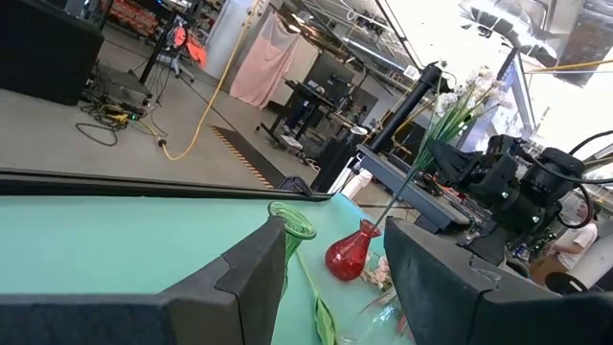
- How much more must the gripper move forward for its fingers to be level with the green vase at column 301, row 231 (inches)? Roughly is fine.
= 6
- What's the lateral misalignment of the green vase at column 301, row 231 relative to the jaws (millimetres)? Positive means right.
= -18
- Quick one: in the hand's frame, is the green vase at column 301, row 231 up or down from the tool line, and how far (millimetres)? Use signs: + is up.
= -84
